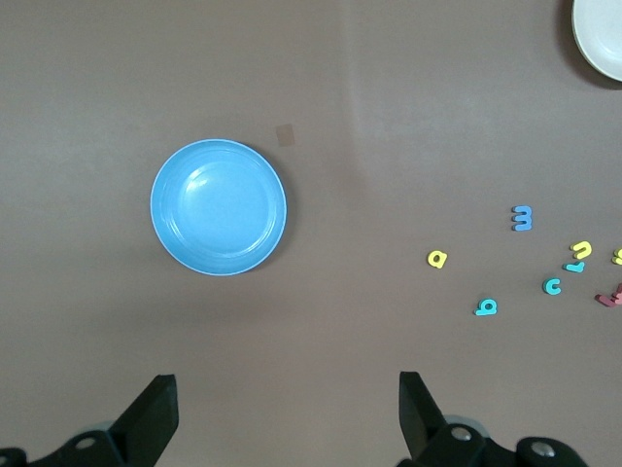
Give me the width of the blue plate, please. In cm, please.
19.6
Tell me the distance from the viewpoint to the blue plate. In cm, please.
56.3
